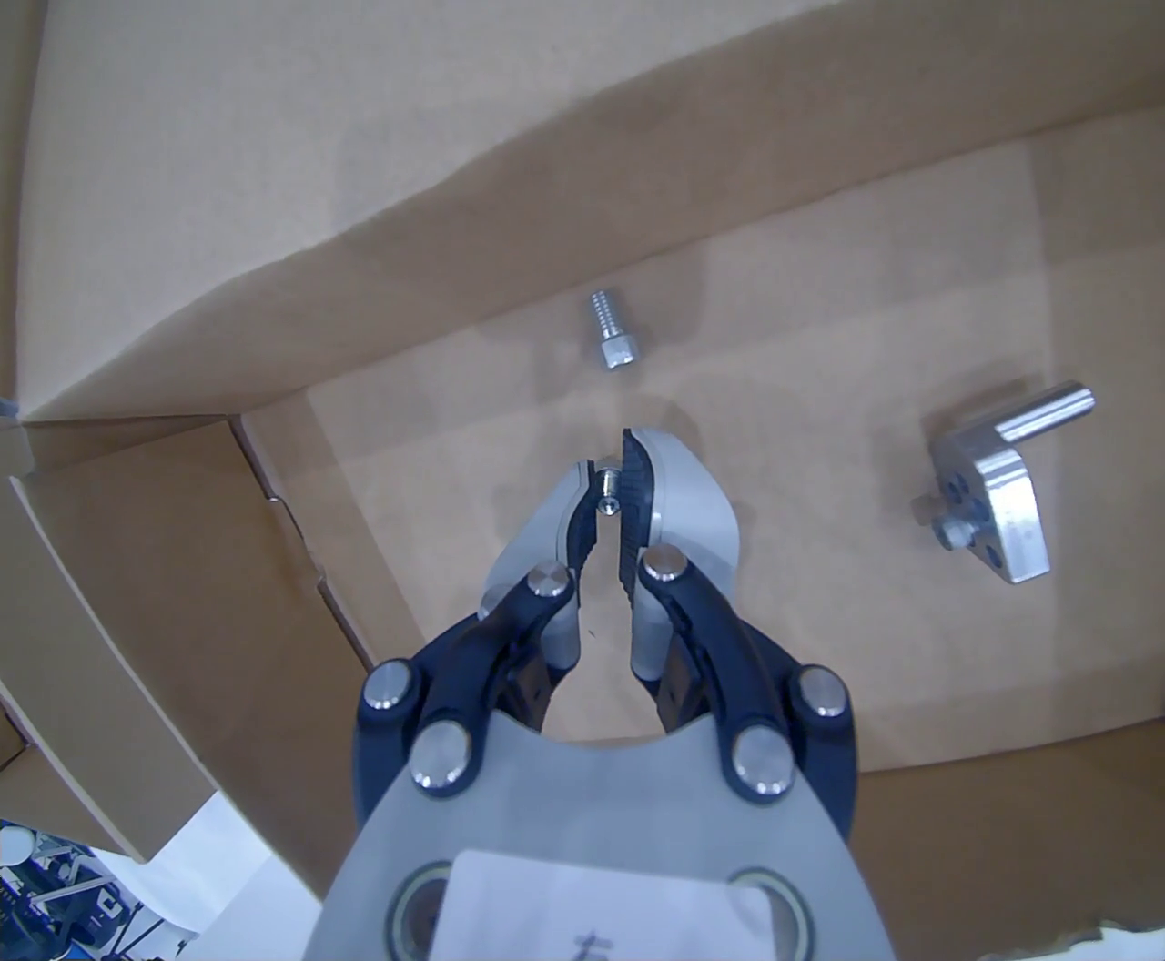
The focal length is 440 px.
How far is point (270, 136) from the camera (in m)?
0.069
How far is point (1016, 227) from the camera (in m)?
0.103
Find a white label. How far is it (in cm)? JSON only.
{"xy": [589, 920], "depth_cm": 4.3}
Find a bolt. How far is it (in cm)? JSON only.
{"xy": [613, 333], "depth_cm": 11.9}
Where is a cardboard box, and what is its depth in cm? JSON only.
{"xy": [271, 136], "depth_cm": 6.9}
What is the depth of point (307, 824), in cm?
13.8
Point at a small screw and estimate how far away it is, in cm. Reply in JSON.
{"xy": [609, 501], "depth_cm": 12.0}
